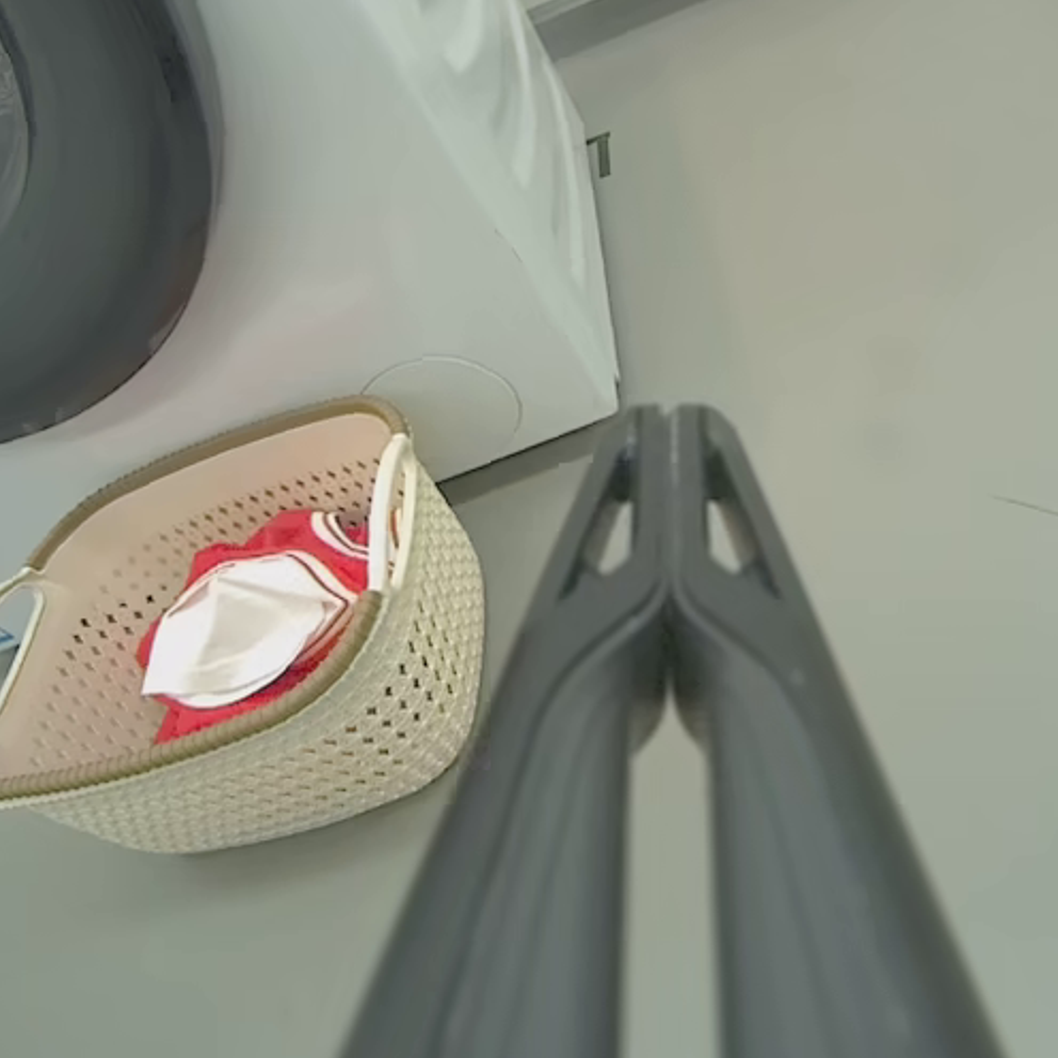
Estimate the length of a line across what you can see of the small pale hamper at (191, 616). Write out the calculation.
Real size ~ 24.8 cm
Edges: (142, 468), (265, 838)
Apparent size = sqrt((265 - 142)**2 + (838 - 468)**2) = 390 px
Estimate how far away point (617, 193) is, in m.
0.964
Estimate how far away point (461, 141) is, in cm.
59.2
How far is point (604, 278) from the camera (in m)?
0.853
